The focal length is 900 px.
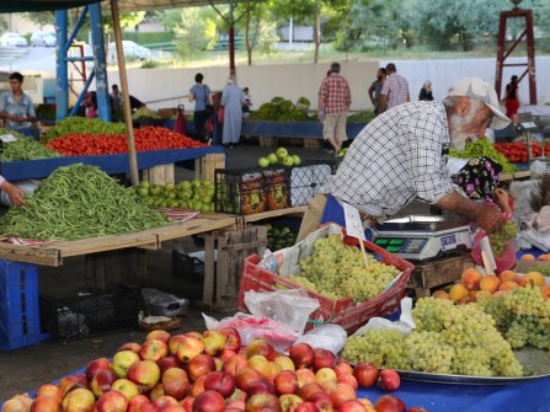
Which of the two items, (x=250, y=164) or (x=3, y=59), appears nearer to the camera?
(x=250, y=164)

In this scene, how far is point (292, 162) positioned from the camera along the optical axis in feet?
25.8

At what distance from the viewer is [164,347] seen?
9.12 feet

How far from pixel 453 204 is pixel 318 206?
1132mm

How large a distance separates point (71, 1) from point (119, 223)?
222 cm

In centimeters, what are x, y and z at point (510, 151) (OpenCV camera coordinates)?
(246, -57, 943)

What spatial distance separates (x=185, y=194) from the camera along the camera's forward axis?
7.52 metres

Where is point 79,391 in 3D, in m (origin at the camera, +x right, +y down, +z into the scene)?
(-0.55, 0.52, 2.54)

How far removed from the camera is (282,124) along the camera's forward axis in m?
21.2

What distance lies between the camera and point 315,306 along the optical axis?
326 centimetres

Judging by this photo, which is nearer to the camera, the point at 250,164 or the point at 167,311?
the point at 167,311

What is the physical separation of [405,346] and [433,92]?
26440mm

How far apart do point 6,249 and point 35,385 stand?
908mm

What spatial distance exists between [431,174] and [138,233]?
8.41 feet

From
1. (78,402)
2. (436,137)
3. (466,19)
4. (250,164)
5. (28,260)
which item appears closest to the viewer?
(78,402)

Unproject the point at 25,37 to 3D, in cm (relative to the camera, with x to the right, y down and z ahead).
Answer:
(-1571, -1061, 5714)

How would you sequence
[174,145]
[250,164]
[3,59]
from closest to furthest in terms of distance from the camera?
[174,145]
[250,164]
[3,59]

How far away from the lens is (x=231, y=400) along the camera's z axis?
2475 mm

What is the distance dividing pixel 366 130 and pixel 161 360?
80.1 inches

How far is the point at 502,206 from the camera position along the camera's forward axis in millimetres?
5160

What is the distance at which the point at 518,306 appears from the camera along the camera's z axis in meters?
3.40

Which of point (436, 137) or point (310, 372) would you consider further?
point (436, 137)

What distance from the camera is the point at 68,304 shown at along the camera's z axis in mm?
6069
